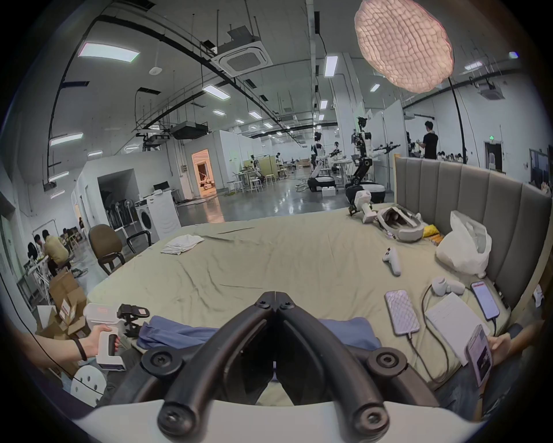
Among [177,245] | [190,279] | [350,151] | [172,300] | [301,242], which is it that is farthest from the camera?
[350,151]

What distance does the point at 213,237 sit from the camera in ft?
3.38

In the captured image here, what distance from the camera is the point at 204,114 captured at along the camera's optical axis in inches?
245.48

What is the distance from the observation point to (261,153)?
737.9 centimetres

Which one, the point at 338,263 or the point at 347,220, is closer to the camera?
the point at 338,263

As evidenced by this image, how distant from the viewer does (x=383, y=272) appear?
472mm

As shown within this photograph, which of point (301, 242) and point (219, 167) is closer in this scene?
point (301, 242)

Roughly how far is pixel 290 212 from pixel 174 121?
733.0cm

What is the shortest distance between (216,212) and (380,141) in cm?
433.7

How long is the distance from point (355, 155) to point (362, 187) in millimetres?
1201

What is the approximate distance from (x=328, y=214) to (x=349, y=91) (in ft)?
20.22

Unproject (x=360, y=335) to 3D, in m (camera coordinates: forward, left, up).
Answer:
(0.284, -0.193, -0.260)

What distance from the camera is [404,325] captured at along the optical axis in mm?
267

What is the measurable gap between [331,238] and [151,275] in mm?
969

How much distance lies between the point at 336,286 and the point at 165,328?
1.855 ft

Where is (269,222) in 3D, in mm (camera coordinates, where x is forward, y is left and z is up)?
(1139, 52, -7)

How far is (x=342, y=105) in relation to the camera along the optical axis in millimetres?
4668

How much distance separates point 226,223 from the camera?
130.3 centimetres

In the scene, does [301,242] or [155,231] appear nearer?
[301,242]

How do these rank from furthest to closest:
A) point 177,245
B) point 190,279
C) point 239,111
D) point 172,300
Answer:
point 239,111
point 177,245
point 190,279
point 172,300

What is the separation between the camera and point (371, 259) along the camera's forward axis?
554mm

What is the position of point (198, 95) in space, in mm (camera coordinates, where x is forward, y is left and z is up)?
(3766, 2480, 3966)

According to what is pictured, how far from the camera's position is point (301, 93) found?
6432 mm
